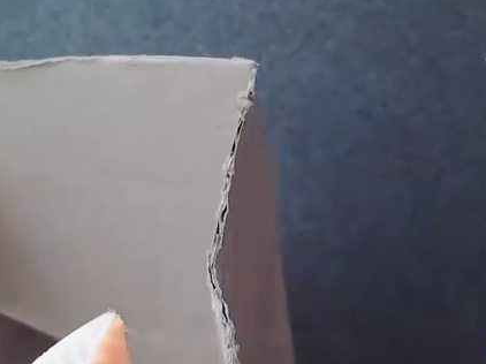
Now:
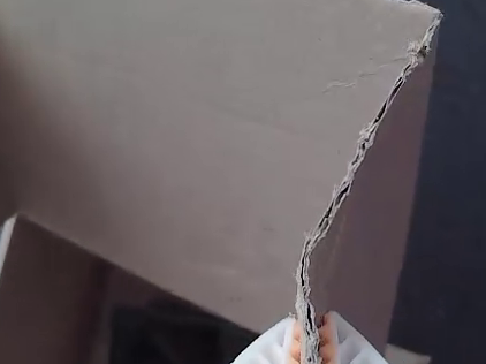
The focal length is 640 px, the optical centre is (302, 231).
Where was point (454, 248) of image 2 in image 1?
[413, 313]
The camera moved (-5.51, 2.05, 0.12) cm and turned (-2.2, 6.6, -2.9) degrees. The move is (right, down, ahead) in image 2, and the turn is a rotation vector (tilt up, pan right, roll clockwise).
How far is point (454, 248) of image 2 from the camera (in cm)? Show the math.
Same point in image 1: (413, 313)
Lens distortion: small
Corrected for the turn = (413, 313) rotated by (2.2, -6.6, 2.9) degrees = (334, 291)
Parallax in x = 334 - 454 = -120 px
Pixels from centre = 334 - 302 = 32 px
Depth = (focal length * move right - pixels from centre * move ahead) / parallax = (640 * (-5.51) - 32 * 0.12) / (-120) = (-3526.4 - 3.84) / (-120) = -3530.24 / (-120) = 29.4 cm
